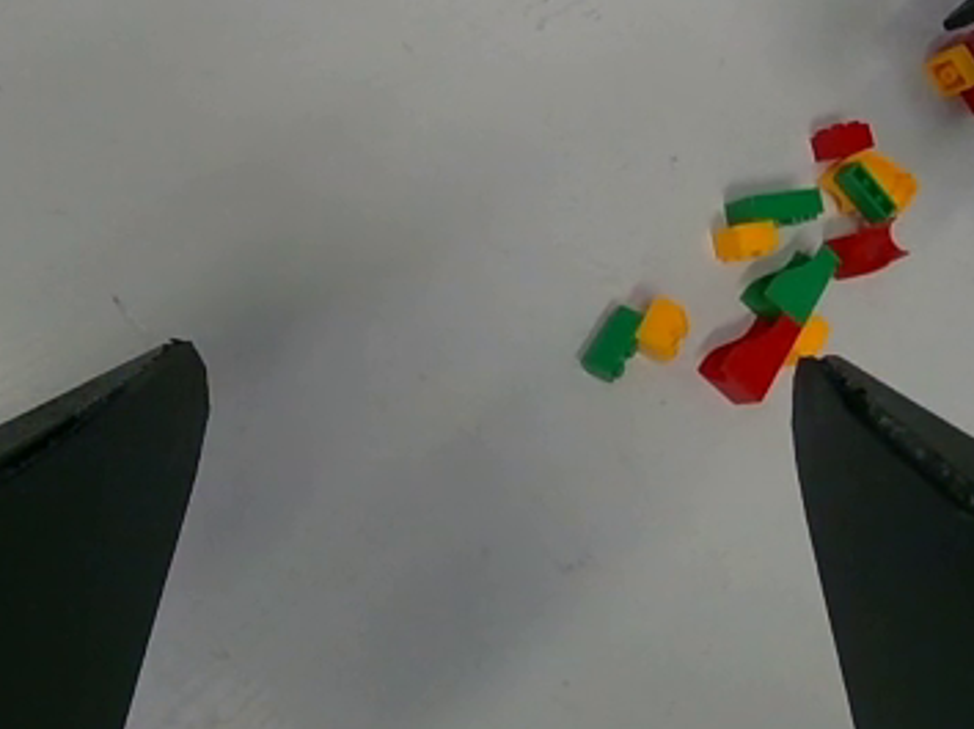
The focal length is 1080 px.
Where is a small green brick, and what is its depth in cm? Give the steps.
Position in the image: (612, 347)
Edge pixels: (593, 376), (637, 312)
Apparent span = sqrt((637 - 593)^2 + (376 - 312)^2) = 78 px
Actual span ≈ 2.6 cm
Distance = focal length * actual span / apparent span = 1080 * 2.6 / 78 = 36.0 cm
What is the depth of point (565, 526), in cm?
33.8
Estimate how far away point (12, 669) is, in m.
0.098
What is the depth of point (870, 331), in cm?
40.7
